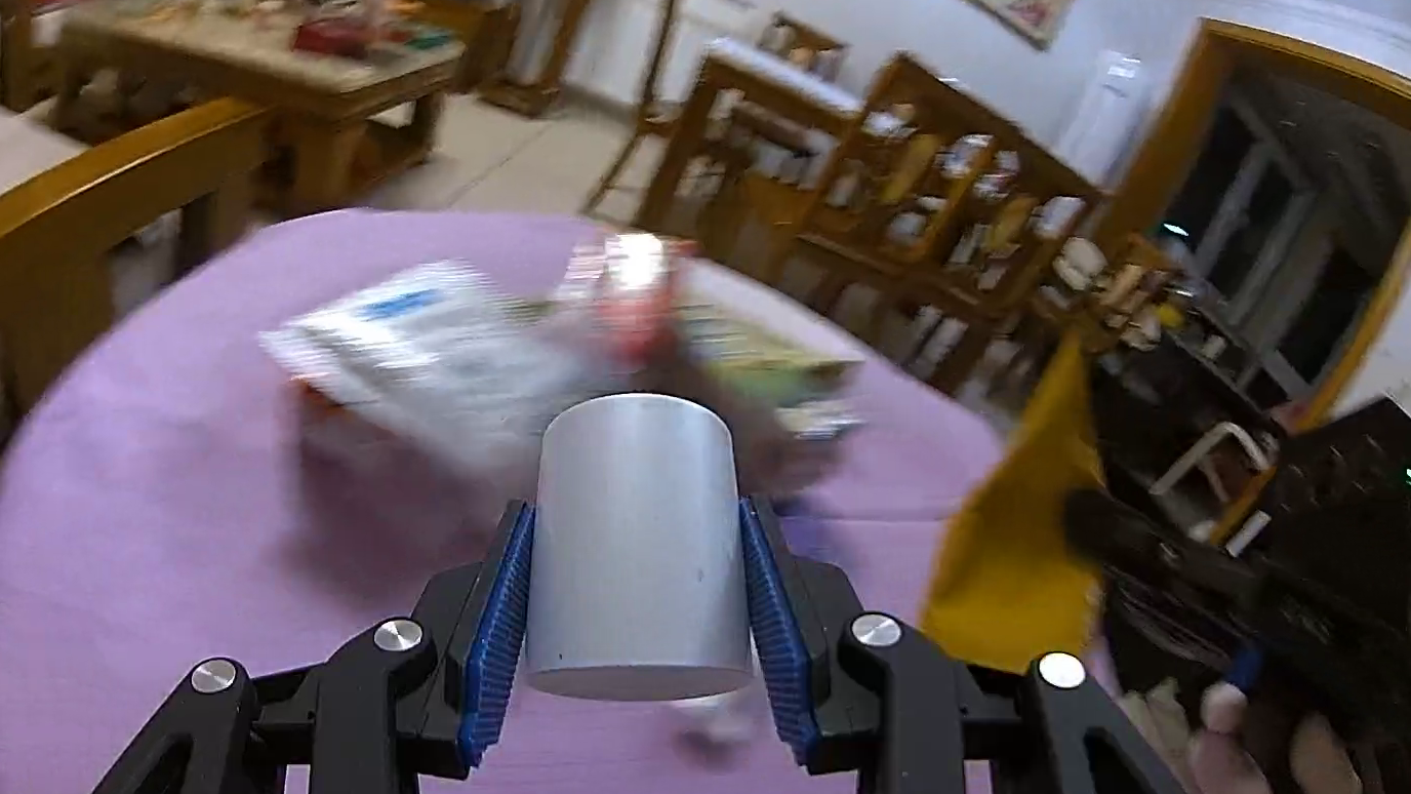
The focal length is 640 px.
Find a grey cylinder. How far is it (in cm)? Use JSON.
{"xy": [638, 566], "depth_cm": 10.2}
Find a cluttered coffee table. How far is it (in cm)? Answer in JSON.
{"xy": [264, 44], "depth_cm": 144.9}
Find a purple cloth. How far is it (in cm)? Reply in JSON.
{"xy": [190, 547], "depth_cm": 17.6}
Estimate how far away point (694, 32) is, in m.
3.284
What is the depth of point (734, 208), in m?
2.104
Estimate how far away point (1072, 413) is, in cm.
17.6
